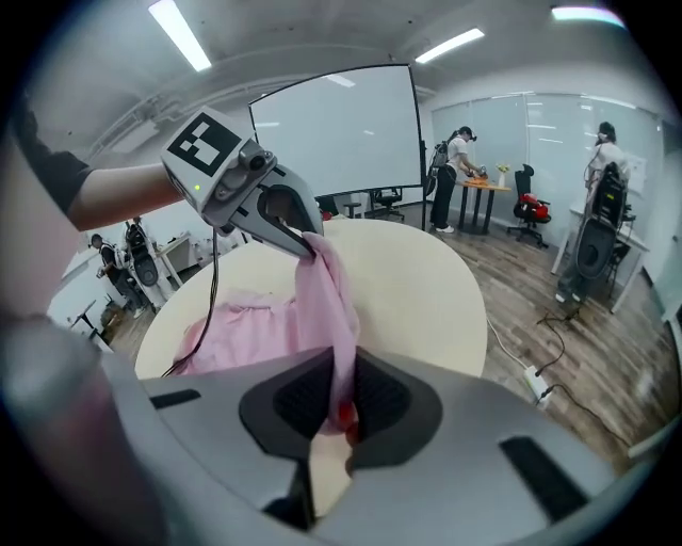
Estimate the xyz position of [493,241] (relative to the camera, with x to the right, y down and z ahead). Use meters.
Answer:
(2.149, -0.394, 1.835)

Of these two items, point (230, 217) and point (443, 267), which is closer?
point (230, 217)

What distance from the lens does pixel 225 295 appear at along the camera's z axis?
1.252ft

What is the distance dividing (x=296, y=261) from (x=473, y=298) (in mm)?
468

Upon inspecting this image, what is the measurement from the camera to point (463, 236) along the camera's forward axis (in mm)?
2072

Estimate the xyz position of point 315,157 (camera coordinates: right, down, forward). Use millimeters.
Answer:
(-221, -804, 1014)

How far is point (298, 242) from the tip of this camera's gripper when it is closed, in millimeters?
121

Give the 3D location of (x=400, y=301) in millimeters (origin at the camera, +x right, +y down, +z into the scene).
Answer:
(99, 61, 286)

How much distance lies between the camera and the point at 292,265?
1.562 ft

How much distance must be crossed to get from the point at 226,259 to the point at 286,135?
0.974 m

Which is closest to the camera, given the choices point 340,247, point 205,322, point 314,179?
point 205,322

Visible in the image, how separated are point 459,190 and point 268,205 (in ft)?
13.306

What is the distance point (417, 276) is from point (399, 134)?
42.39 inches

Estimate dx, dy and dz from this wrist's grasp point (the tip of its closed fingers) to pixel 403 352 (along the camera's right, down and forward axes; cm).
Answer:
(8.5, 6.3, 9.3)

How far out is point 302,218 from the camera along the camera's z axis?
0.631ft

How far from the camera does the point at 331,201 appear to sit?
172.9 cm

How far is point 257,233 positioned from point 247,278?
367mm

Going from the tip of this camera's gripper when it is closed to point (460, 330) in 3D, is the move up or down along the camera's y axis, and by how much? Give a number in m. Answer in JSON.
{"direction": "down", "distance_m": 0.042}

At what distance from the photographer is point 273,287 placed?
1.268 feet

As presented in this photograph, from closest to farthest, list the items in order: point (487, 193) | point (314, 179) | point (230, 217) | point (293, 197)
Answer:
point (230, 217)
point (293, 197)
point (314, 179)
point (487, 193)

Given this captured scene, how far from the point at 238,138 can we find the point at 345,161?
3.603ft

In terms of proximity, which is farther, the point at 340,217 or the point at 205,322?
the point at 340,217

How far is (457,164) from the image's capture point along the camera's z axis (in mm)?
1755

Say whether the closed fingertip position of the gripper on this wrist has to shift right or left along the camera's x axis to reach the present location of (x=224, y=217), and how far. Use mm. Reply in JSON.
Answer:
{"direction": "left", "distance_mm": 122}

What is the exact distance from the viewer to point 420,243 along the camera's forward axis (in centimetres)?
46.9

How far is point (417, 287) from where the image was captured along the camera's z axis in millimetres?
309

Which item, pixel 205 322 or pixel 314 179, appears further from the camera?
pixel 314 179
